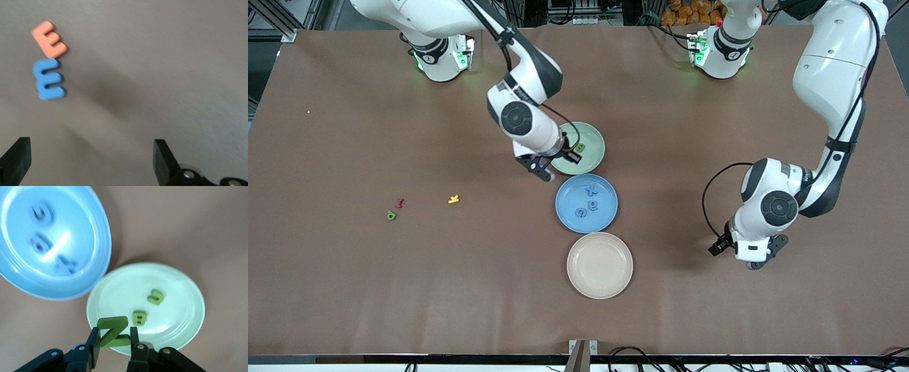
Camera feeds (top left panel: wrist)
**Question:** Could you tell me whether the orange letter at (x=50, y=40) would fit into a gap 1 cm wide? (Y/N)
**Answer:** N

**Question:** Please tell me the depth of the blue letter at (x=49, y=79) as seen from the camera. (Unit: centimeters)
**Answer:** 19.4 cm

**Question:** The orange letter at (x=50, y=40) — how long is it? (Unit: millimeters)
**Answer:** 34 mm

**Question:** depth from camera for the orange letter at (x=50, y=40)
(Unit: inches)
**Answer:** 7.5 in

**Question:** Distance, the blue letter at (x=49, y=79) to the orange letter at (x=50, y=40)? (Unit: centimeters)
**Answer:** 3.6 cm

